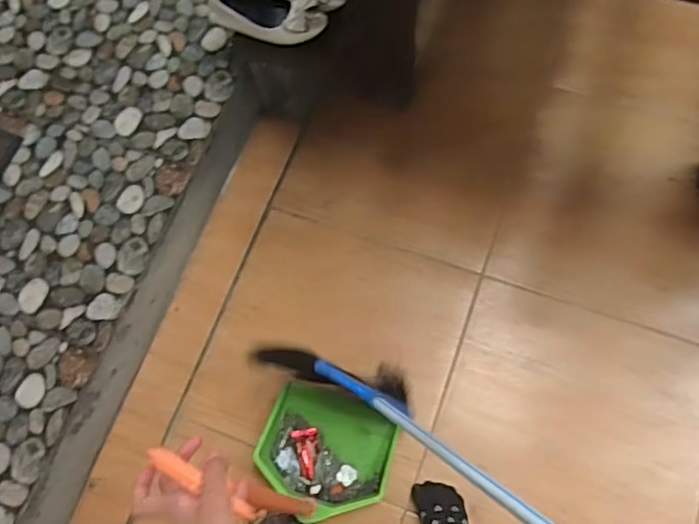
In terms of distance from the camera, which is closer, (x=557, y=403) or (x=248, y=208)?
(x=557, y=403)

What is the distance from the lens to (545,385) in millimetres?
1182

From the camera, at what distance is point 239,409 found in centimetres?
117.9

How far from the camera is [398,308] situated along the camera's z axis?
4.150 feet

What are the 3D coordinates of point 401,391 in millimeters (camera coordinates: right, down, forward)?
(103, 259, 1183)

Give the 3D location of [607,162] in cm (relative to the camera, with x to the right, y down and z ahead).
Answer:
(56.7, -21.7, 130.7)

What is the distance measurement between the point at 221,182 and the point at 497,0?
78.0 cm

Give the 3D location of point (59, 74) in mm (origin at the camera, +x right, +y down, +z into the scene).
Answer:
(-640, -414, 1286)

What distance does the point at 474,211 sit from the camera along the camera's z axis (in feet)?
4.312

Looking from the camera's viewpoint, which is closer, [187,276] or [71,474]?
[71,474]

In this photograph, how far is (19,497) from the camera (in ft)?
3.287

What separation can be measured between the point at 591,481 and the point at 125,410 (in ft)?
3.056

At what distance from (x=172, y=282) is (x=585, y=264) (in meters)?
0.883

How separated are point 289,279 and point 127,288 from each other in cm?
34.1

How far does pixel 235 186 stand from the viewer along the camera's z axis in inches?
52.58

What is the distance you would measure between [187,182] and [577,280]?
2.759ft

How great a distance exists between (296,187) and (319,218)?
0.092m

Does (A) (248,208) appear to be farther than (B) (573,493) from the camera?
Yes

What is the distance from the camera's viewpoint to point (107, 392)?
1.137 meters

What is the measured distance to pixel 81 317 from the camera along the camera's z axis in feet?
3.629

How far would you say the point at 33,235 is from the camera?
3.830 feet
